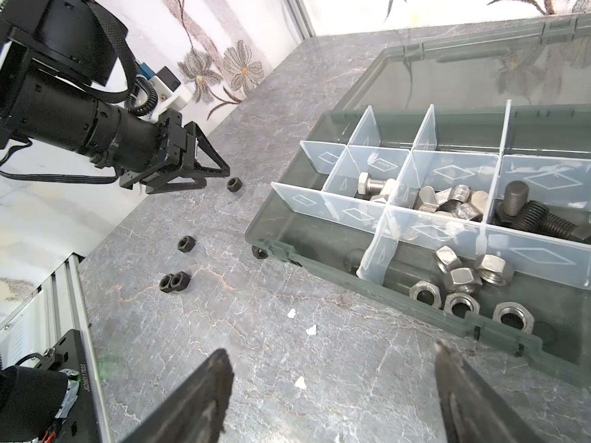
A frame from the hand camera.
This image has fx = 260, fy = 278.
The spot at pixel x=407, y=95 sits 36 centimetres from the camera.
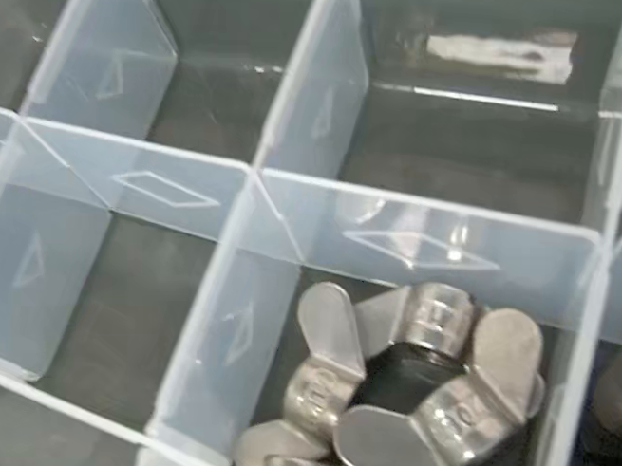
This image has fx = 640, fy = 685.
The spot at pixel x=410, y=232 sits 15 centimetres from the camera.
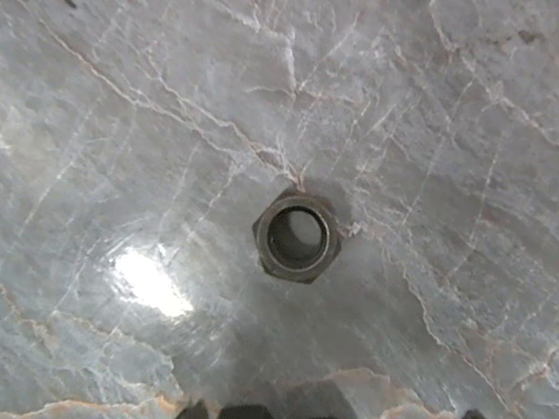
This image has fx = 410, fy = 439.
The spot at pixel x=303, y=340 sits 12 centimetres from the camera.
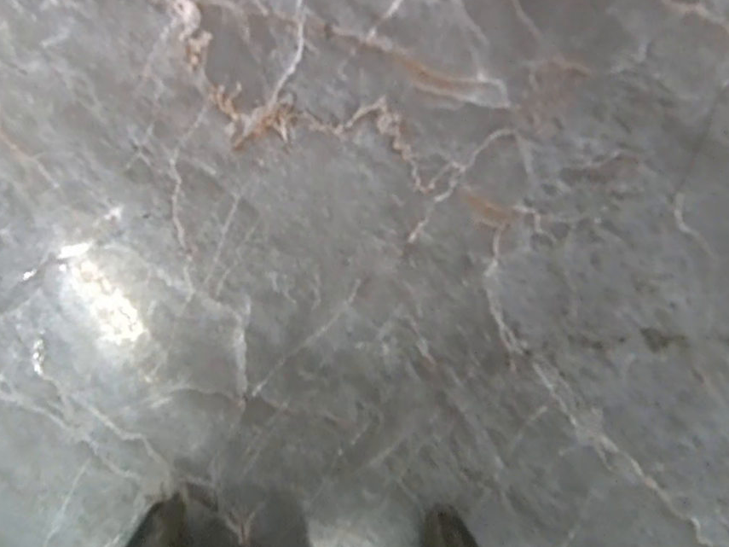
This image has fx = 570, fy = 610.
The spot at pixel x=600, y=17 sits 9 centimetres from the camera.
